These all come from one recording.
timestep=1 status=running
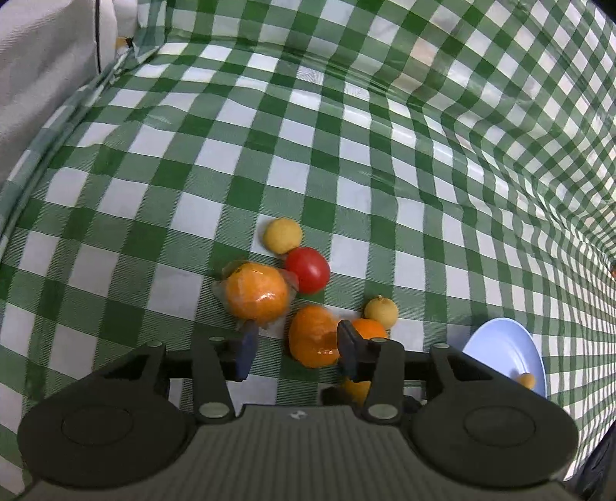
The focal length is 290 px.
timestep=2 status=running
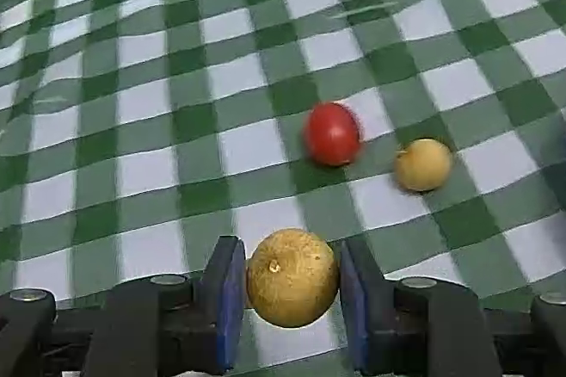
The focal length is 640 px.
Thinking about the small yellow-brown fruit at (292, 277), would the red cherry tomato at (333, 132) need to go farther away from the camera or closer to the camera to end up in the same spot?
closer
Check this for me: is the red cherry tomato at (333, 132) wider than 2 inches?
Nope
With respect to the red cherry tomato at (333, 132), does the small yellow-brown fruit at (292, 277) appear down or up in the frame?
down
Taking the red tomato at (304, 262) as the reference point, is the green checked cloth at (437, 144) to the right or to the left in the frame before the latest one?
right
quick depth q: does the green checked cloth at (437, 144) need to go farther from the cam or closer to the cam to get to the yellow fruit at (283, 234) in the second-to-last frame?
closer
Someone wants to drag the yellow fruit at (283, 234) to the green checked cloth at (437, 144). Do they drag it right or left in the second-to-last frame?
right
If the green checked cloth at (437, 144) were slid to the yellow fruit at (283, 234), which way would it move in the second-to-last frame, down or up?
down
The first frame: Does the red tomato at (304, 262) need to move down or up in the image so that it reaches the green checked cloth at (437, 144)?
up
